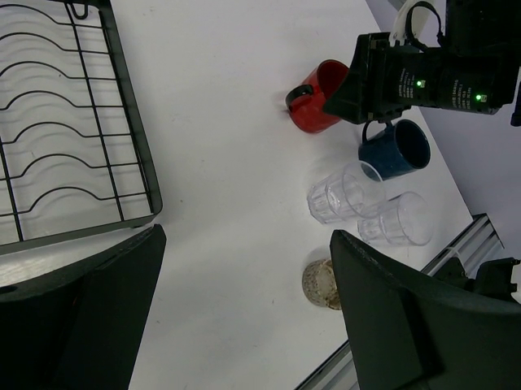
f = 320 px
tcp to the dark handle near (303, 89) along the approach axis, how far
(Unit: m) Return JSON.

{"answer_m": 0.321}

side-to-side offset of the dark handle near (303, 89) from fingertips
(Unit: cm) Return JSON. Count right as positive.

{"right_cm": 6.3}

